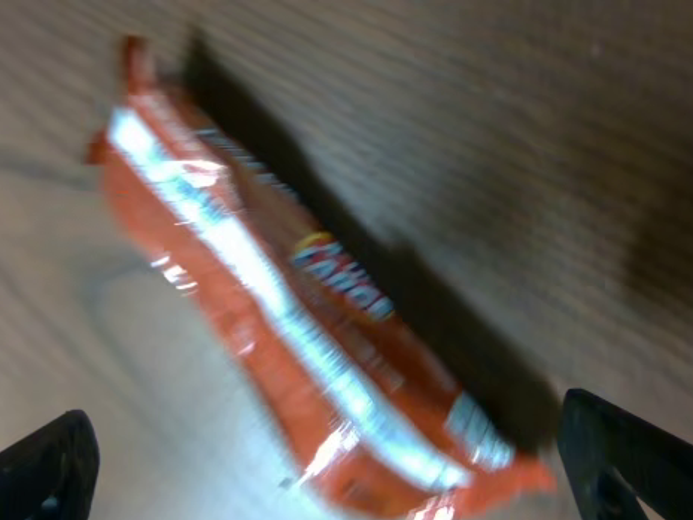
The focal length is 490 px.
finger alignment to the orange snack packet at x=403, y=455 = Right by 0.022 m, then down by 0.021 m
the orange snack packet at x=403, y=455 forward distance from tips along the tool axis = 0.018 m
